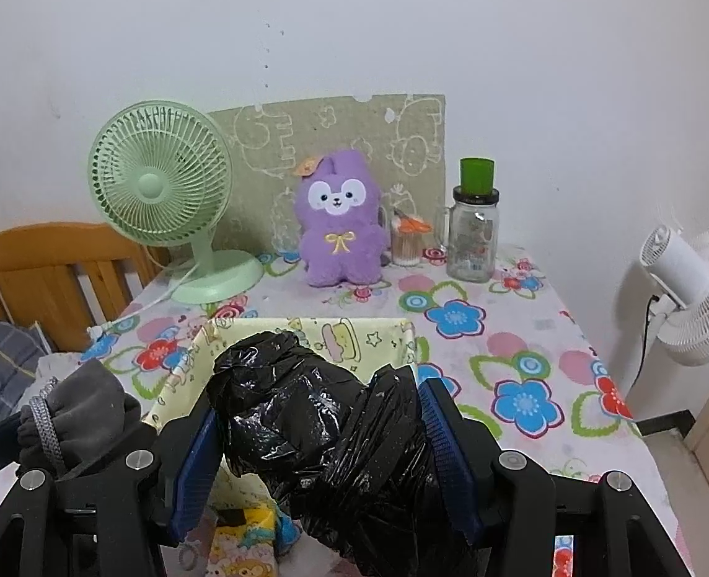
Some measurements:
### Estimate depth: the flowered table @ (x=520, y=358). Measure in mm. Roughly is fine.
Approx. 418 millimetres

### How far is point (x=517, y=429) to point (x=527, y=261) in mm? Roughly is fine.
Approx. 381 millimetres

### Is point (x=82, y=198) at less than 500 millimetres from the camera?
No

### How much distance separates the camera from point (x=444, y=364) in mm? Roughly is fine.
Approx. 422 millimetres

